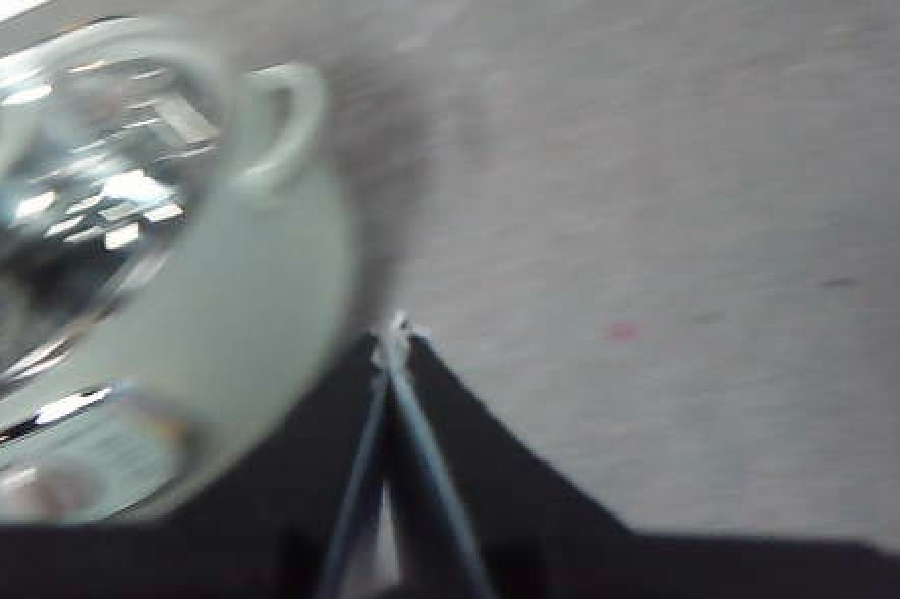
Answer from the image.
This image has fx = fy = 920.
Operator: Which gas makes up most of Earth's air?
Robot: Nitrogen
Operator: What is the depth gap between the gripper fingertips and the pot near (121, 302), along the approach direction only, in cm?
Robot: 20
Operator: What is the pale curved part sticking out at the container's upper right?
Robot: A handle
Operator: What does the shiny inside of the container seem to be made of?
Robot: Shiny metal
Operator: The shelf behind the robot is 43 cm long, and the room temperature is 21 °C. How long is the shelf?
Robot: The shelf is 43 cm long.
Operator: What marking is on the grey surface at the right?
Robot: There is a small pinkish-red spot on it.
